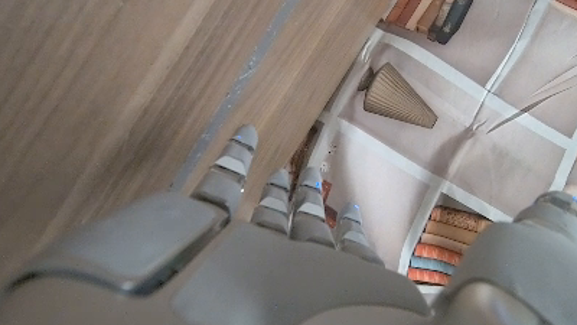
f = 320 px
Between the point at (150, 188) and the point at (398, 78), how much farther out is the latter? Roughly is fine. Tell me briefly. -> It's 227 mm farther away.
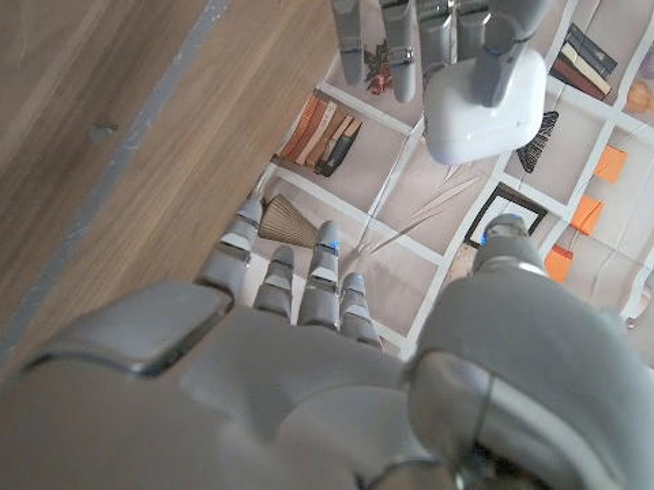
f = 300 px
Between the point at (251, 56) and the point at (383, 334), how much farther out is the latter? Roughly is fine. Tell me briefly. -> It's 131 mm farther away.
